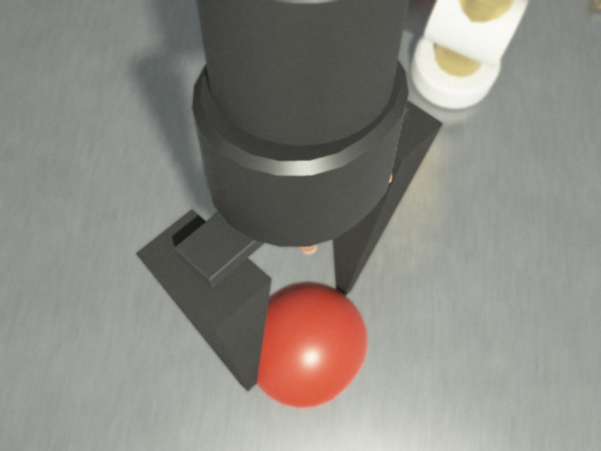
1. How far is the surface at <482, 59> away from the surface at <75, 116>?
42.2 centimetres
2. what is distance of the surface at <75, 116> to the camera
68.2 centimetres
3. Which is closer: the surface at <381, 319>, the surface at <290, 83>?
the surface at <290, 83>
4. Find the distance between the surface at <470, 93> and the camera.
66.1 centimetres
5. I need the actual distance from the surface at <415, 201> to the surface at <381, 319>, not the on-screen one.
12.8 centimetres
6. Work out how far the surface at <482, 59> is from the camera's viewpoint.
60.7 centimetres
7. Depth reading at the surface at <517, 37>?
72.0 centimetres
8. Judging from the image, how far is the surface at <290, 83> from the surface at <470, 93>?
56.8 centimetres
